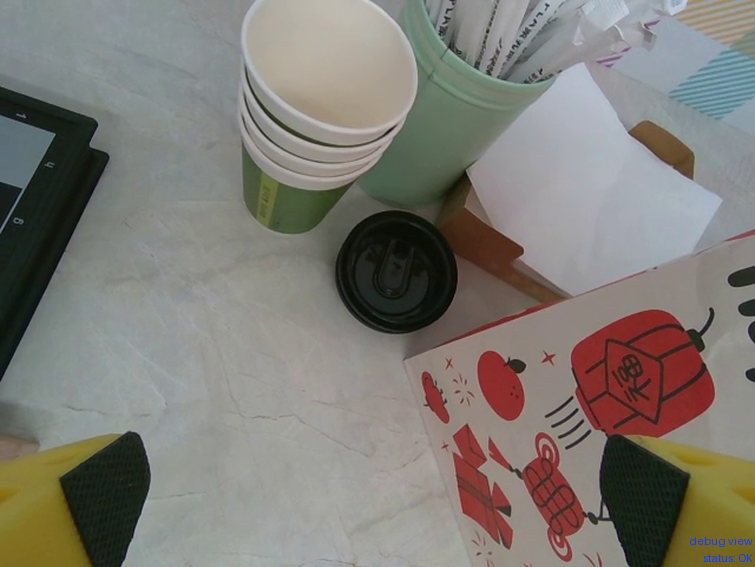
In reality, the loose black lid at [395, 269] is 91 millimeters wide.
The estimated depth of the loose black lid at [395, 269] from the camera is 355 millimeters.
